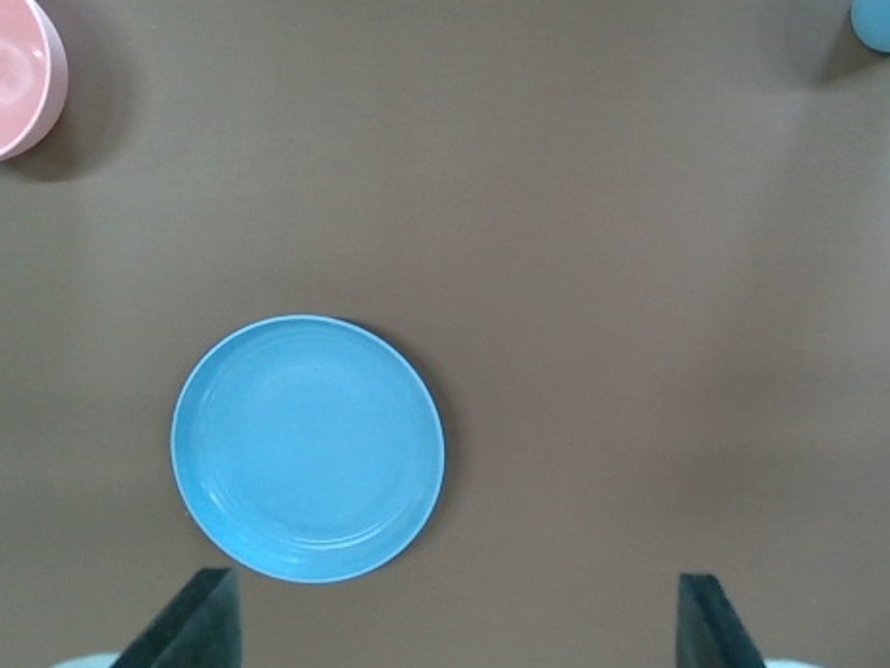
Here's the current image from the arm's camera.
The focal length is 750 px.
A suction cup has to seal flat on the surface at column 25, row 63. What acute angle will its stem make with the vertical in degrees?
7
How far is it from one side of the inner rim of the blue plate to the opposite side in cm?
18.8
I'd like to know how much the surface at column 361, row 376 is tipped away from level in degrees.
6
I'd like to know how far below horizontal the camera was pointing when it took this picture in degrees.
80
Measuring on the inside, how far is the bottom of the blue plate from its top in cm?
1.6
